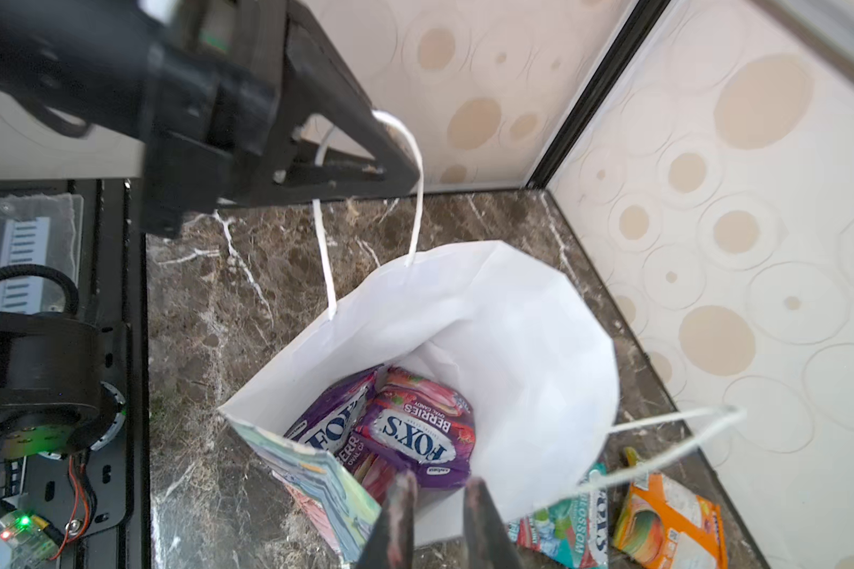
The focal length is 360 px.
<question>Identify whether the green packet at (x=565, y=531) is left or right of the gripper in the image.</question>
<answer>right</answer>
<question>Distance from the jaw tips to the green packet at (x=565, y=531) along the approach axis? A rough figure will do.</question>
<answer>roughly 194 millimetres</answer>
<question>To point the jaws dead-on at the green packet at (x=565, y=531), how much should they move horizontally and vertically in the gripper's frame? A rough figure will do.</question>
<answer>151 millimetres to the right, 331 millimetres down</answer>
